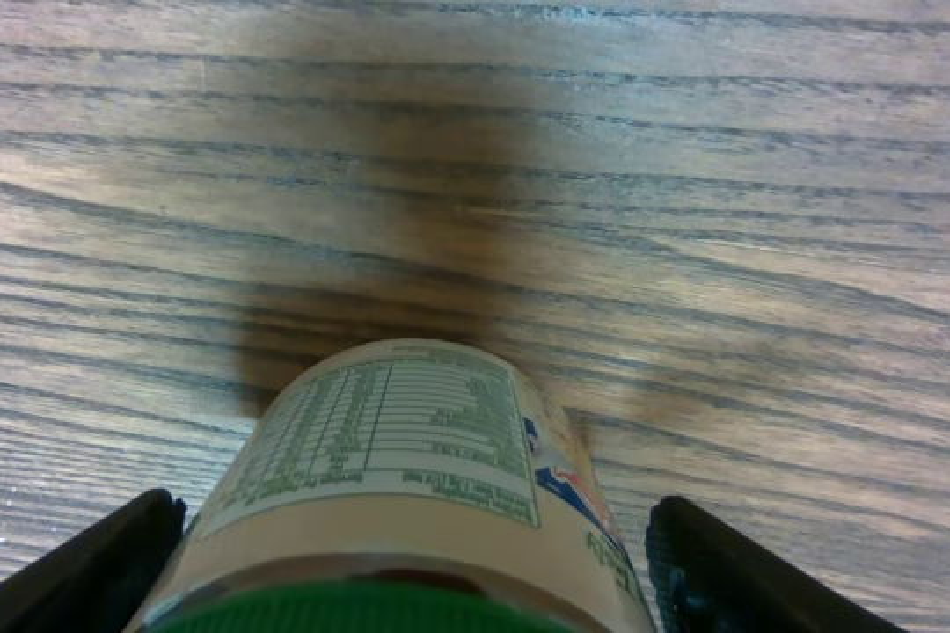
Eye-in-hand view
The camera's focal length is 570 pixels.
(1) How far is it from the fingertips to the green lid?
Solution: 1.9 in
